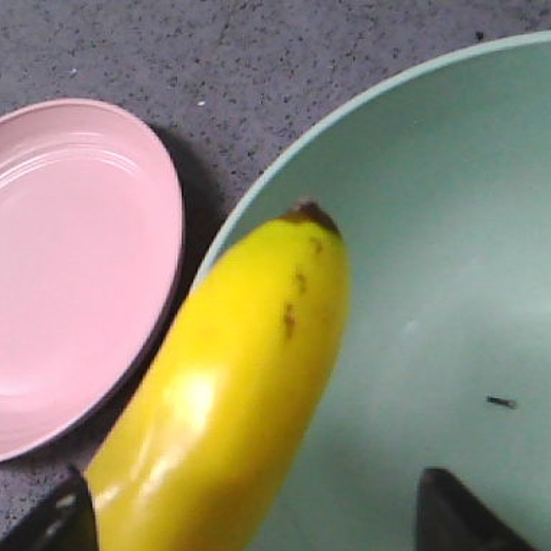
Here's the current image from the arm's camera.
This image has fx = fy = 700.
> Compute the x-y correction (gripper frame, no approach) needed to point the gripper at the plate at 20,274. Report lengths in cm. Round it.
Left 12 centimeters / down 4 centimeters
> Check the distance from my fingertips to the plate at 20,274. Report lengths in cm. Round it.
Around 30 centimeters
